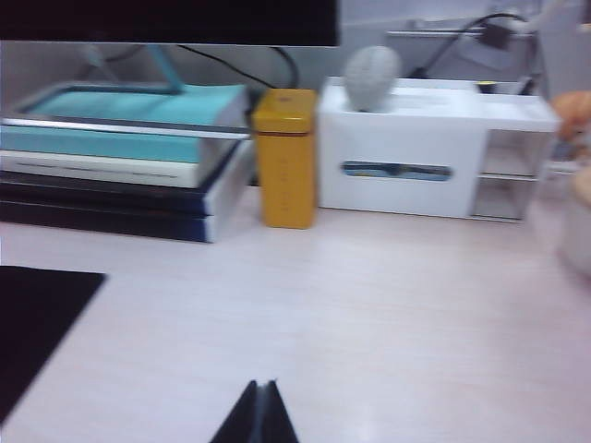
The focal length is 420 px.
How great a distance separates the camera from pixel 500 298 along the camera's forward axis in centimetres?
38.1

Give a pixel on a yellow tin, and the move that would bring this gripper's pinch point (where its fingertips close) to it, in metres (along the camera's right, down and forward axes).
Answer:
[283,157], offset (-0.008, -0.101, 0.333)

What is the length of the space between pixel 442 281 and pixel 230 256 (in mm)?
214

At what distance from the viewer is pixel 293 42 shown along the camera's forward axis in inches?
16.91

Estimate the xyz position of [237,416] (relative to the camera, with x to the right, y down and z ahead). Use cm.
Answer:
(-1.3, 3.9, 8.4)

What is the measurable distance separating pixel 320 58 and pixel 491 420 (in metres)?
0.480

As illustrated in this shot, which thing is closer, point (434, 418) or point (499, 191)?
point (434, 418)

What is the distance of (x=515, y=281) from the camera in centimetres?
39.8

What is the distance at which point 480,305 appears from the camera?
374mm

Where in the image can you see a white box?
[434, 152]

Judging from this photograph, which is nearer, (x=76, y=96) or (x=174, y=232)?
(x=174, y=232)

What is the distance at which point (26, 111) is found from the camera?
20.70 inches

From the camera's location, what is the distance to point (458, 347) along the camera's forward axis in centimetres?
33.8

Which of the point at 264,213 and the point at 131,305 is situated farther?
the point at 264,213

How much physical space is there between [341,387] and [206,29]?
0.368m

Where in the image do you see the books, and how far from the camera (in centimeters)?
(110, 157), 47.7 centimeters

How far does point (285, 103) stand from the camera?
0.429 meters

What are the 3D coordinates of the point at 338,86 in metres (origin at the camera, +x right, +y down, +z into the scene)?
(0.045, -0.161, 0.505)

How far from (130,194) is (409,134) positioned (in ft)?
1.002

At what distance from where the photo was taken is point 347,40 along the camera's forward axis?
1.873ft
